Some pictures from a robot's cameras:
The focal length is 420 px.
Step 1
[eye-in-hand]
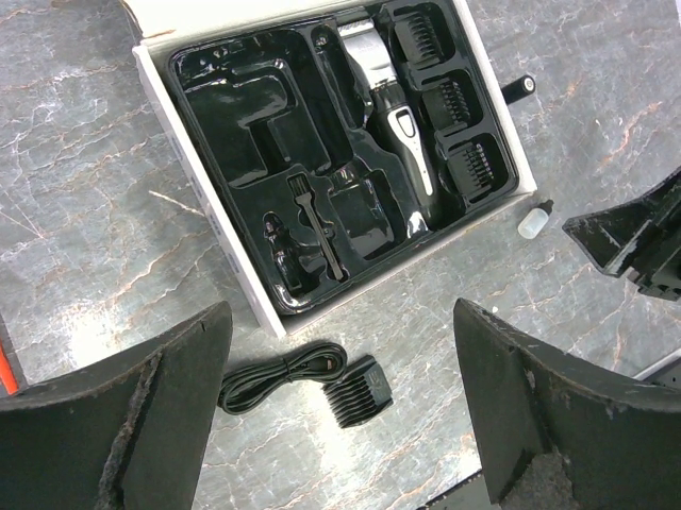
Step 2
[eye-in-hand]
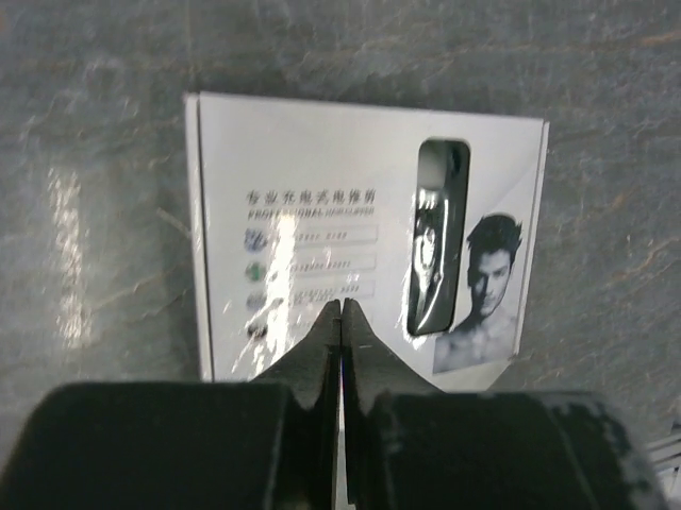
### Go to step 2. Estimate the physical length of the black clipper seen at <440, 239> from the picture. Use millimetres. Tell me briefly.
Best guess, 148 millimeters.

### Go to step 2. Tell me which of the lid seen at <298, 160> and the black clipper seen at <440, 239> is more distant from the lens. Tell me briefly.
The black clipper, it's more distant.

